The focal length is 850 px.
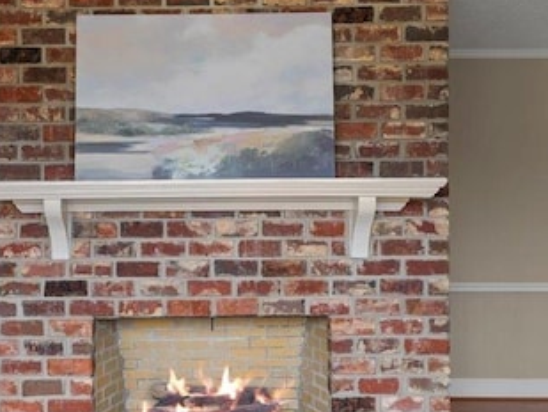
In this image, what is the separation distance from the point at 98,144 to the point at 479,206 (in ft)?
11.0

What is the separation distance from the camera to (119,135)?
3.45 meters

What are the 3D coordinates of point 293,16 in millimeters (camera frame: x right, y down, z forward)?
(76, -773, 3556)

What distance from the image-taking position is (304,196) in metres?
3.30

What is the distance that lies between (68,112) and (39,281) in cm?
71

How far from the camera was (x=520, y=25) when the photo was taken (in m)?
5.31

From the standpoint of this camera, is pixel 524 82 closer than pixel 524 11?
No

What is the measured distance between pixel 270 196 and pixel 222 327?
83cm

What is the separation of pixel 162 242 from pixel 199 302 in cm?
29

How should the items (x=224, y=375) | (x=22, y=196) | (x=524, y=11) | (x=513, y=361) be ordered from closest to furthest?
1. (x=22, y=196)
2. (x=224, y=375)
3. (x=524, y=11)
4. (x=513, y=361)

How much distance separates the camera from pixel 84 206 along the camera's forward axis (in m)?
3.37

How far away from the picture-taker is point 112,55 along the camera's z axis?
11.5 ft

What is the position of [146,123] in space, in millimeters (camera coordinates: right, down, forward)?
(-524, -337, 3468)

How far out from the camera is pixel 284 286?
3.50m

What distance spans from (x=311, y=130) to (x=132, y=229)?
2.75ft

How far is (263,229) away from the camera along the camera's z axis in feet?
11.5

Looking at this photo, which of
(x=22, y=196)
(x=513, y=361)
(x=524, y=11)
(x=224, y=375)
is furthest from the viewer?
(x=513, y=361)

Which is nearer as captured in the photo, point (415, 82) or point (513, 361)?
point (415, 82)

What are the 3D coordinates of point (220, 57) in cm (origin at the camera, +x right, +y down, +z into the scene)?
(-22, -61, 352)

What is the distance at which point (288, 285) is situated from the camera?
350 cm

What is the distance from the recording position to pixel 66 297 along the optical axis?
3.44m

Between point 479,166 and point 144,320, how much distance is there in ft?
10.3

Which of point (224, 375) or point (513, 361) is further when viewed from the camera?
point (513, 361)
